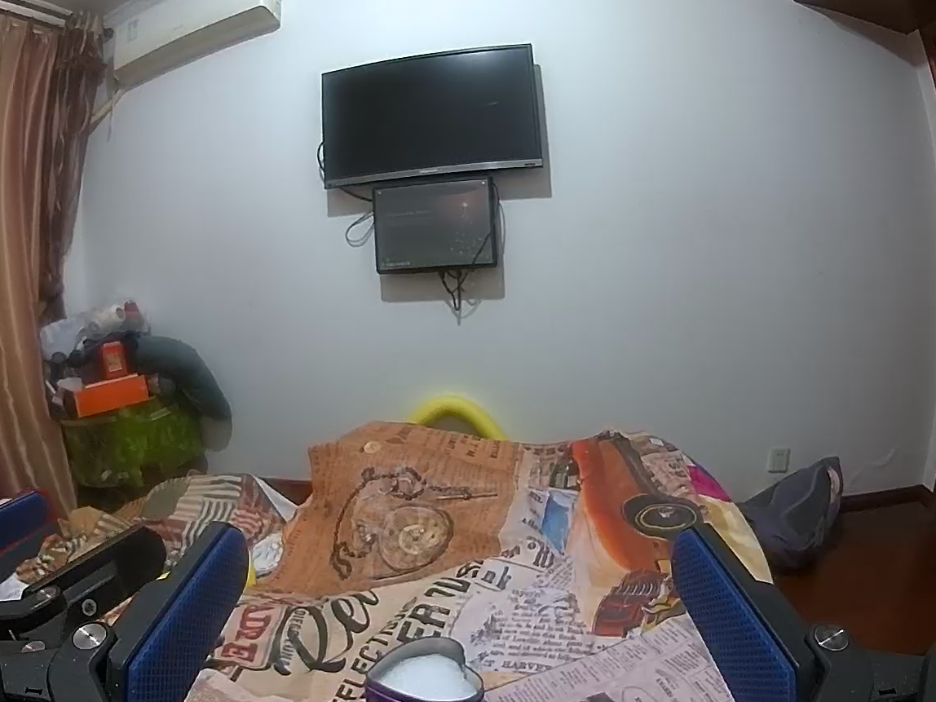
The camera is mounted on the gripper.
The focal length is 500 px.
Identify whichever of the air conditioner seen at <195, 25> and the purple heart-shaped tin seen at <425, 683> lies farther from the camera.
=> The air conditioner.
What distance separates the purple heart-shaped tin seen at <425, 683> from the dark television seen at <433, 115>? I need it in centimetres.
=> About 156.1cm.
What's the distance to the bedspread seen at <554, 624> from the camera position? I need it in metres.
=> About 0.482m.
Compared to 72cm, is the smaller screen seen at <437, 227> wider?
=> No.
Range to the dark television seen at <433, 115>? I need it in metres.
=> About 1.454m.
